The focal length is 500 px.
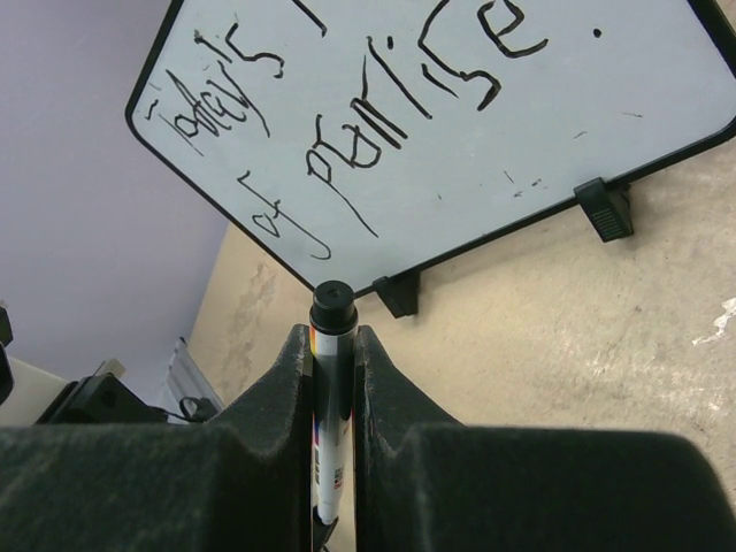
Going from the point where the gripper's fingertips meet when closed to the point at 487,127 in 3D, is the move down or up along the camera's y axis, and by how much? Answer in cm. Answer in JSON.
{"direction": "up", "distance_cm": 9.9}

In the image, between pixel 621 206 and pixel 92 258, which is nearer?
pixel 621 206

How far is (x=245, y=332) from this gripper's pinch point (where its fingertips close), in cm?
47.1

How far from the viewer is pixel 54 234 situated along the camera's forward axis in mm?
670

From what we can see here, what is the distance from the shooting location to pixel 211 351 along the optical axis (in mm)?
671

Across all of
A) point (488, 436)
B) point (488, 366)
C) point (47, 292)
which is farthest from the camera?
point (47, 292)

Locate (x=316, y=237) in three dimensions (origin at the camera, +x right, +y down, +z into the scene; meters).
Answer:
(-0.037, -0.027, 0.355)

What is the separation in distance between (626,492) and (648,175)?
0.758 feet

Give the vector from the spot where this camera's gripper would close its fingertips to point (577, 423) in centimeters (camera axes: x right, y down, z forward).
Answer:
(11.1, 4.3, 9.6)

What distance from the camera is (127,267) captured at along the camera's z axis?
727 millimetres

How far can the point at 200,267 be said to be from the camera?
2.568 ft

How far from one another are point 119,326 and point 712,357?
0.74 metres

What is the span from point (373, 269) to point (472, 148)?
0.421 ft

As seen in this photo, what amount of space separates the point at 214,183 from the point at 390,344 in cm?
17.3

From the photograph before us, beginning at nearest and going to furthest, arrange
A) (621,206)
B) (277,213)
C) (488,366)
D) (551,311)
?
(621,206)
(551,311)
(488,366)
(277,213)

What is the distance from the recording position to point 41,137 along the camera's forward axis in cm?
64.3

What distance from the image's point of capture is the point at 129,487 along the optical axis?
0.03 m

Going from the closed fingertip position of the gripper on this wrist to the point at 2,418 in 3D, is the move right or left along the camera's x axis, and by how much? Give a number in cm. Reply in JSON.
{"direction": "left", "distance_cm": 14.8}

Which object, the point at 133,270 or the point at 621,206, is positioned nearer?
the point at 621,206

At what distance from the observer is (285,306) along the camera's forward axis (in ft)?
1.74

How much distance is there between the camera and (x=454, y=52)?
0.724 ft

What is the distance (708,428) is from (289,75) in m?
0.25

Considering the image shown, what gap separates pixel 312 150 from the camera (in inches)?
11.68

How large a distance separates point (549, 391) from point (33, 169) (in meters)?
0.69

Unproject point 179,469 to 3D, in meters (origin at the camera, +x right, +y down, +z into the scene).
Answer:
(-0.012, 0.013, 0.032)

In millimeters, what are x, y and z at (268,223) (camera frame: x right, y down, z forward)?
(-74, -38, 367)

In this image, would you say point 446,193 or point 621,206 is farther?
point 446,193
